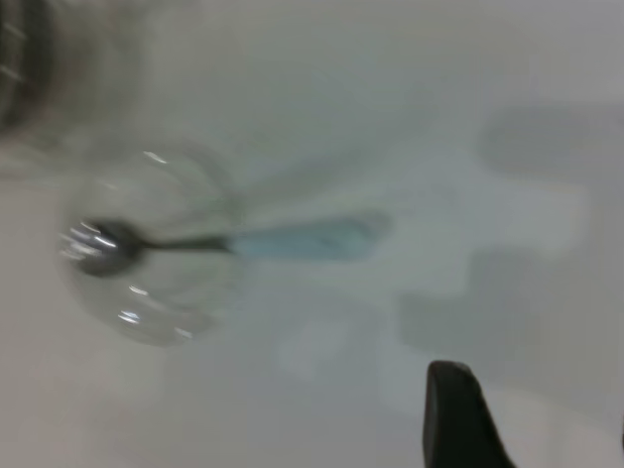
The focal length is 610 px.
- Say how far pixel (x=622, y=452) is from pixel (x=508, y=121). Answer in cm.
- 14 cm
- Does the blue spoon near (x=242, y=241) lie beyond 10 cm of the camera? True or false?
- true
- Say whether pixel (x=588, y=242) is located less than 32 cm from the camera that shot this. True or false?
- true
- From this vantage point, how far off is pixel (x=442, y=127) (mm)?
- 258 mm
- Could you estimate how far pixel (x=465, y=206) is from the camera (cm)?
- 26 cm
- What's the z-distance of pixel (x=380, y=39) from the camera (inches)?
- 10 in
